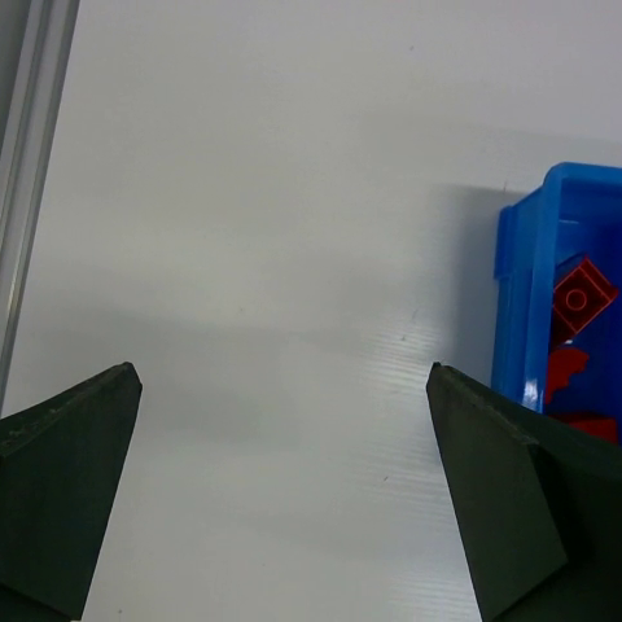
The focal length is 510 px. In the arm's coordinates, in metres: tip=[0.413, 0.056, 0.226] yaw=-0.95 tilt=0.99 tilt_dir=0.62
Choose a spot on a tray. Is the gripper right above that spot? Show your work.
Tray: at (520, 259)
Where the gripper would land: (292, 373)
Offset right in the image ~ 0.143 m
Offset up in the image ~ 0.070 m
Image right, in the arm's axes = (cos(yaw), sin(yaw)) = (cos(-0.95), sin(-0.95)) = (0.582, -0.813)
Image up, in the arm's axes = (-sin(yaw), cos(yaw)) = (0.813, 0.582)
Move = offset right * image right + offset up * image up = 0.143 * (0.582, -0.813) + 0.070 * (0.813, 0.582) = (0.140, -0.076) m
Target = tip + move = (0.413, 0.056) + (0.140, -0.076) = (0.553, -0.020) m
Distance to move = sqrt(0.140**2 + (-0.076)**2) = 0.159 m
Lined up (within 0.02 m)? 0.159 >= 0.02, so no
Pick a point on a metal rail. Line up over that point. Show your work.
Metal rail: at (8, 233)
Where the gripper would land: (292, 373)
Offset right in the image ~ -0.211 m
Offset up in the image ~ 0.104 m
Image right, in the arm's axes = (cos(yaw), sin(yaw)) = (cos(-0.95), sin(-0.95)) = (0.582, -0.813)
Image up, in the arm's axes = (-sin(yaw), cos(yaw)) = (0.813, 0.582)
Move = offset right * image right + offset up * image up = -0.211 * (0.582, -0.813) + 0.104 * (0.813, 0.582) = (-0.038, 0.232) m
Target = tip + move = (0.413, 0.056) + (-0.038, 0.232) = (0.375, 0.288) m
Distance to move = sqrt((-0.038)**2 + 0.232**2) = 0.235 m
Lined up to begin with (within 0.02 m)? 0.235 >= 0.02, so no
